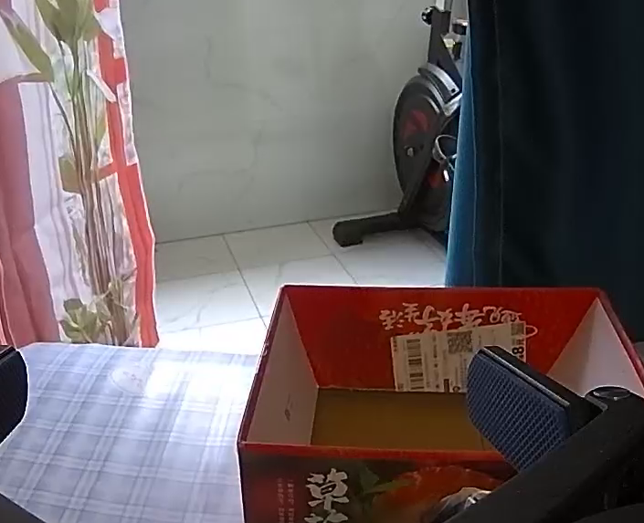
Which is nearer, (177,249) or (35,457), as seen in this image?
(35,457)

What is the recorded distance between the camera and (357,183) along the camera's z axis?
2.424 m

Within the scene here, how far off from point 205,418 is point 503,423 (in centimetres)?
57.3

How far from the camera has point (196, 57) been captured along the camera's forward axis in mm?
2096

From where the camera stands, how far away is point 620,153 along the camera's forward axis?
67.7 cm

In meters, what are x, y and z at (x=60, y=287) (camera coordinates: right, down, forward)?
(-0.367, 0.042, 0.920)

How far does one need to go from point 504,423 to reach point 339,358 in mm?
543

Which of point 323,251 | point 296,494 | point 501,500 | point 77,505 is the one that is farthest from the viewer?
point 323,251

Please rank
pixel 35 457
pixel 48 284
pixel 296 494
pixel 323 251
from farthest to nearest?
1. pixel 323 251
2. pixel 48 284
3. pixel 35 457
4. pixel 296 494

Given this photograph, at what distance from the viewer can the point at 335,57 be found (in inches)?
87.70

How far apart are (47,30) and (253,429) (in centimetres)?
64.0

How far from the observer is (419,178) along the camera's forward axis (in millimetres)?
2057

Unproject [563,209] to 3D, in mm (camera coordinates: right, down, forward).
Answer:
(268, -53, 725)

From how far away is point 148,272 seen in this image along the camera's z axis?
4.133ft

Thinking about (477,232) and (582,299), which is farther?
(477,232)

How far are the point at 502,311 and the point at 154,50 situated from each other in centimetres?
172.9

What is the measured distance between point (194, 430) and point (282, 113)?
173.8cm

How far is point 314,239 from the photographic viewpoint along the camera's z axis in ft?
7.519

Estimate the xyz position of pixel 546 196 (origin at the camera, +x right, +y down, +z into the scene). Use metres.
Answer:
(0.247, -0.066, 0.720)

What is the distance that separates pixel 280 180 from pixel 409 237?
488 mm

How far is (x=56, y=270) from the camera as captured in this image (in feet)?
2.974

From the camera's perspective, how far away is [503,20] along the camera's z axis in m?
0.633

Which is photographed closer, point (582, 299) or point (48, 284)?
point (582, 299)
